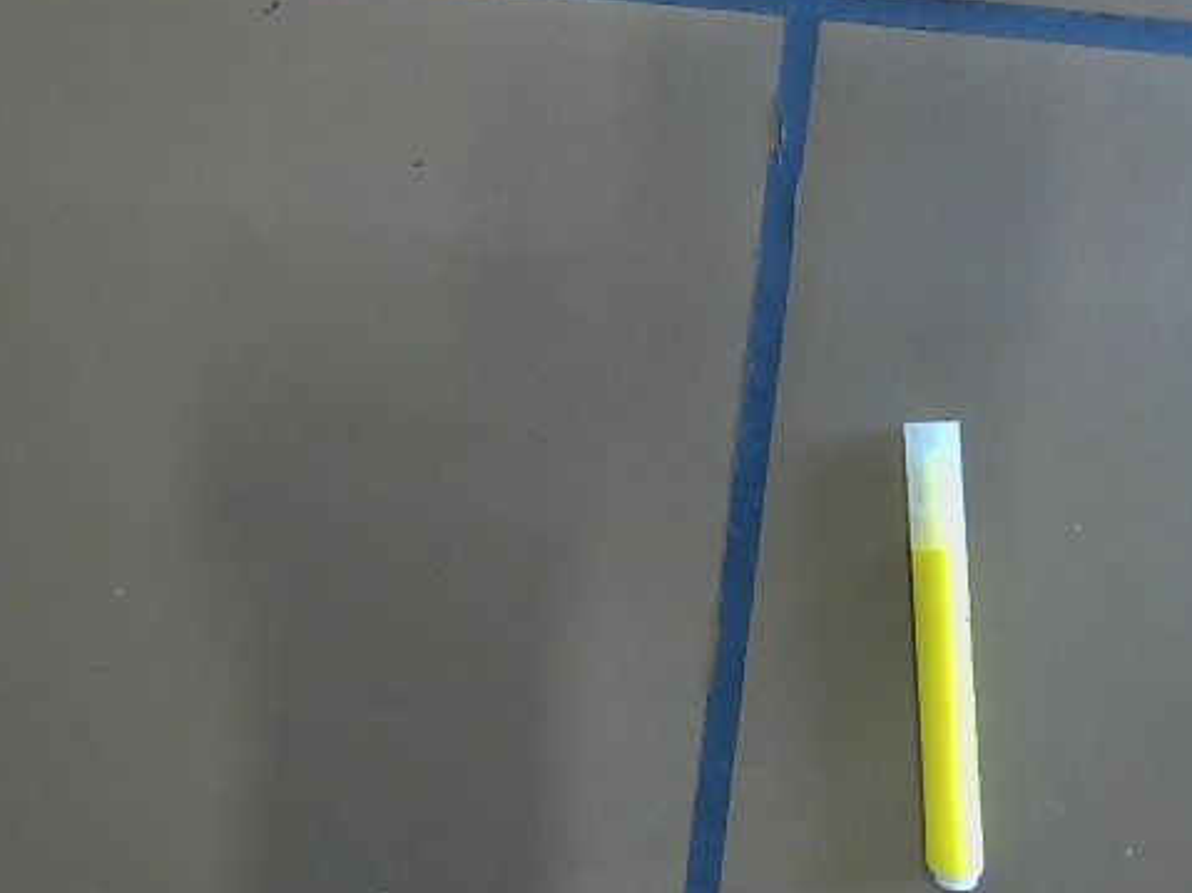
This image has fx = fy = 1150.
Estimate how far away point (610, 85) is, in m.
0.344
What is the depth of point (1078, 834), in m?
0.335
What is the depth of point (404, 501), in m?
0.345
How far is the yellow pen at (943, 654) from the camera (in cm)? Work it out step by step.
True size ~ 13.4 cm
Opposite edges: (931, 425), (956, 889)
Apparent size = sqrt((956 - 931)**2 + (889 - 425)**2) = 465 px
Distance = focal length * true size / apparent size = 1150 * 13.4 / 465 = 33.1 cm
